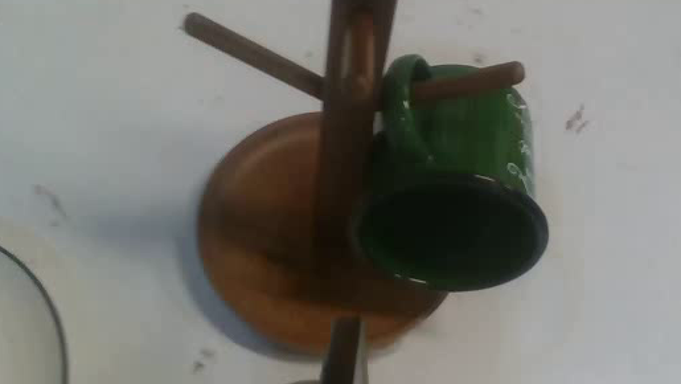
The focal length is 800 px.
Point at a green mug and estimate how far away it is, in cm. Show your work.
Position in the image: (448, 217)
Endpoints: (370, 160), (533, 195)
Apparent size = √((533 − 370)² + (195 − 160)²) = 167 px
Actual size ≈ 7.4 cm
Depth = focal length × actual size ÷ apparent size = 800 × 7.4 ÷ 167 = 35.4 cm
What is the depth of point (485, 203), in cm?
35.4
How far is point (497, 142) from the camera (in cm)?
34.5
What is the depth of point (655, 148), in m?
0.520
